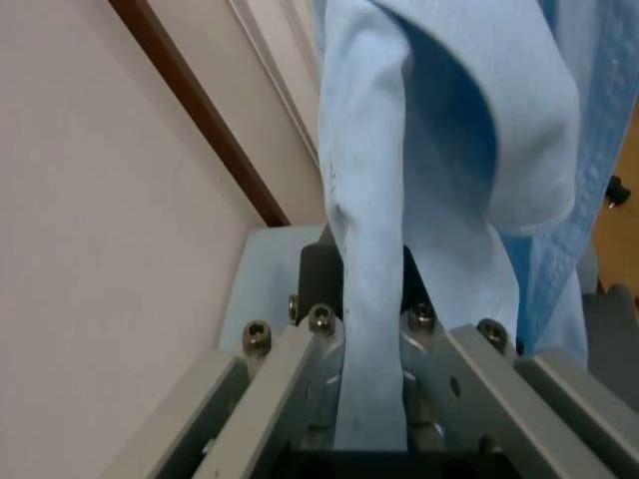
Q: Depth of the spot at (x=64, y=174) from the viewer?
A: 46.2 centimetres
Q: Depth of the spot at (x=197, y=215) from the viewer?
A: 65.5 centimetres
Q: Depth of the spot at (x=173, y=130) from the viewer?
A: 65.1 centimetres
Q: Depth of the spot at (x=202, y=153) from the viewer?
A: 71.0 centimetres
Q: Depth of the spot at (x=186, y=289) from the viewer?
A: 59.3 centimetres
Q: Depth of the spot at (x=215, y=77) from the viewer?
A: 88.3 centimetres
